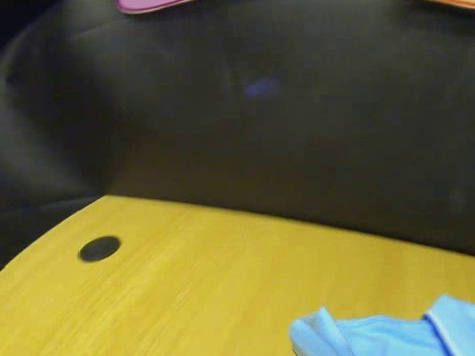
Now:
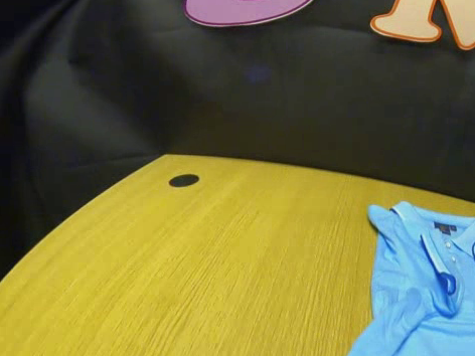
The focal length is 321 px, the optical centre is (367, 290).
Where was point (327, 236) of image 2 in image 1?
out of view
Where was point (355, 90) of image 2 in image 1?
[361, 87]
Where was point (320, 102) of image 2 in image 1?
[302, 110]
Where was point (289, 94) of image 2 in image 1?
[250, 99]
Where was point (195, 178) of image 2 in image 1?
[115, 245]
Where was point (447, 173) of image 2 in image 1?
out of view
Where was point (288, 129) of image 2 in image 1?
[253, 158]
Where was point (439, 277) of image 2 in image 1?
out of view
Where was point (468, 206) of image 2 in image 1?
out of view
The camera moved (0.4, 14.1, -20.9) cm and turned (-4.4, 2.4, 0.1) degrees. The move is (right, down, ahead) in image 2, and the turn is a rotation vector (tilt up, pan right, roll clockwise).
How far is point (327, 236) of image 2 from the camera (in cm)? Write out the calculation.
Same point in image 1: out of view, so can't triangulate
Estimated depth ~ 39.7 cm
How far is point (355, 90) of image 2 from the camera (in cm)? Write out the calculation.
Same point in image 1: (361, 87)
Lens distortion: too large to triangulate
Estimated depth ~ 43.9 cm
